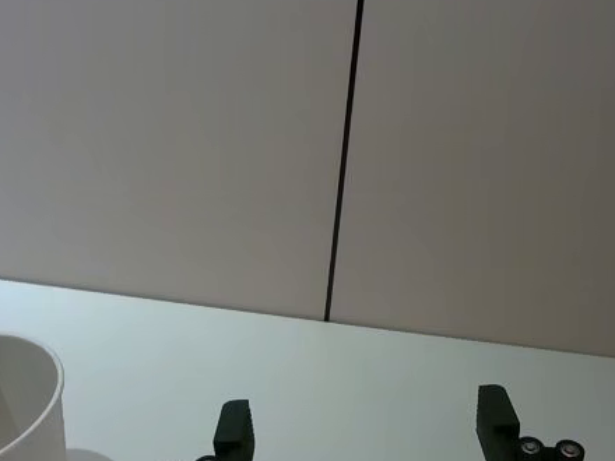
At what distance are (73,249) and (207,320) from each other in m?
0.129

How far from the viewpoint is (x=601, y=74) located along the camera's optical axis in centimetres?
33.9

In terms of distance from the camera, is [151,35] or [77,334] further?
[77,334]

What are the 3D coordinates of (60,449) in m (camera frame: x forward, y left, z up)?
(0.269, 0.118, -0.105)

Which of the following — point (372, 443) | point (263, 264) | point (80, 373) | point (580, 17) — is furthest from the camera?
point (263, 264)

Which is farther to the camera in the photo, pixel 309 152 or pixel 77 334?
pixel 77 334

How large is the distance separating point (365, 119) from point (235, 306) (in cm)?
20.7

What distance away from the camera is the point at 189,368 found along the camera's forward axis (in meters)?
0.426

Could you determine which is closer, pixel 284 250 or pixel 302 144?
pixel 302 144

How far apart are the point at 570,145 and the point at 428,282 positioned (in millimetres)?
154

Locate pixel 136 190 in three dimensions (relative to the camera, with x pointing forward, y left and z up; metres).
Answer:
(0.444, 0.133, 0.031)

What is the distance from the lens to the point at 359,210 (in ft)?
1.387

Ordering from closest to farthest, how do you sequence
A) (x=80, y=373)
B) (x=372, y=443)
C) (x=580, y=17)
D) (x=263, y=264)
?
(x=580, y=17) → (x=372, y=443) → (x=80, y=373) → (x=263, y=264)

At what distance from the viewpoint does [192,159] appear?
422 millimetres

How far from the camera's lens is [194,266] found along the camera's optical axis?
475mm

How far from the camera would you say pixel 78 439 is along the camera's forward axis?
14.46 inches

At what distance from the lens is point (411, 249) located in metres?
0.434

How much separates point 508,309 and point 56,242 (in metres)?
0.386

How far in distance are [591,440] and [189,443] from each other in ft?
0.954

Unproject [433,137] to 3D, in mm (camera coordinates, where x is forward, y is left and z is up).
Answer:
(383, -89, 65)

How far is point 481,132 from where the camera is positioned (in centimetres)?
37.5

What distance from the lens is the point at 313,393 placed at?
1.352ft

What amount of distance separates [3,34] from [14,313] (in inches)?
8.69
